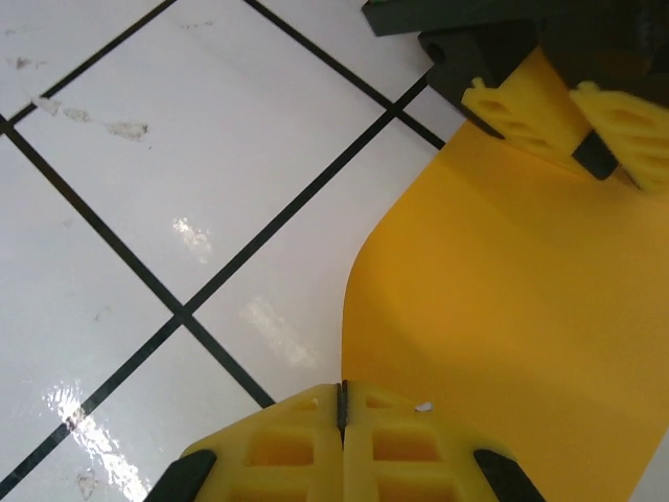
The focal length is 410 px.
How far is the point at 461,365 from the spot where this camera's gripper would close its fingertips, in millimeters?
46

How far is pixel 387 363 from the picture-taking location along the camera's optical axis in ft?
0.404

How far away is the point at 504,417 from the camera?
11.7 cm

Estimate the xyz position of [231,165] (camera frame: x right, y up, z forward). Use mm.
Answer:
(-36, 31, 143)

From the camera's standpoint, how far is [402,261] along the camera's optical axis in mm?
131

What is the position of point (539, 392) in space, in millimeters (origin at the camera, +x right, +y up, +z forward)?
(59, -40, 118)

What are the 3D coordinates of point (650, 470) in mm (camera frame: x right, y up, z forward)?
(88, -59, 113)

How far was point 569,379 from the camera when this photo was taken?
0.119 m

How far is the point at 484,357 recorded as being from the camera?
12.2cm

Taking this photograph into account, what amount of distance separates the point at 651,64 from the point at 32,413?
0.561 feet

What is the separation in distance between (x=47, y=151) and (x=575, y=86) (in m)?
0.164

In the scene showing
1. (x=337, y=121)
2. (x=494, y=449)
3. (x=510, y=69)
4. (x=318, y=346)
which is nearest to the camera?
(x=494, y=449)

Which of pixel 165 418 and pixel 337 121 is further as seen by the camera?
pixel 337 121

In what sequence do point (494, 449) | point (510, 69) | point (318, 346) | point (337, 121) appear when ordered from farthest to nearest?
point (337, 121)
point (318, 346)
point (510, 69)
point (494, 449)

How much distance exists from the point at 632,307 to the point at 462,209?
0.191ft

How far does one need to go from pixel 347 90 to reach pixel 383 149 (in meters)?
0.027

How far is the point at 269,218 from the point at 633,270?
0.116 metres

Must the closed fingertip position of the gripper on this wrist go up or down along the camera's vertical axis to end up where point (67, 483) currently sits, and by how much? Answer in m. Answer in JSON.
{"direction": "down", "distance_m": 0.030}

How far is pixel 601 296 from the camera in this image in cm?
12.4

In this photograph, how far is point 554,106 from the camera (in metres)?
0.114

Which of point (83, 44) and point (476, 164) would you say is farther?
point (83, 44)

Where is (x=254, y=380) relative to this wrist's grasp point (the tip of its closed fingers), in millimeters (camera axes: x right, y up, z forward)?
(-26, -3, 29)

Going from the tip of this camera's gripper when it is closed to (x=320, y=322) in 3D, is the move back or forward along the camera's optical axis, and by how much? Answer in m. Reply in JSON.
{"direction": "forward", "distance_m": 0.034}

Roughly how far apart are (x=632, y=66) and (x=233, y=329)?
11.4 centimetres

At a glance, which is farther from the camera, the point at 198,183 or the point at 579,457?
the point at 198,183

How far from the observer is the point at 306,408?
79 mm

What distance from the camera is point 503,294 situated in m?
0.126
